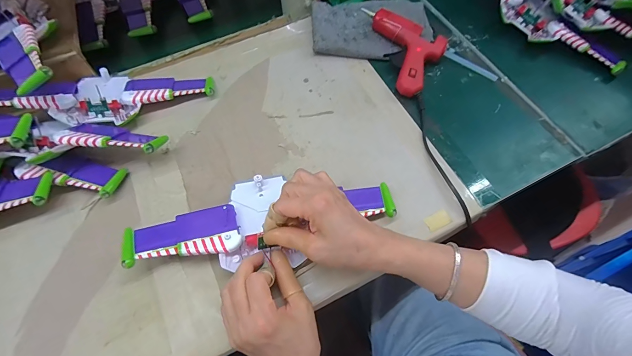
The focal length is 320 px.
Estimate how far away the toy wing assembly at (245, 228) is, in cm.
36.8
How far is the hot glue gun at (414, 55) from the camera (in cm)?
48.5
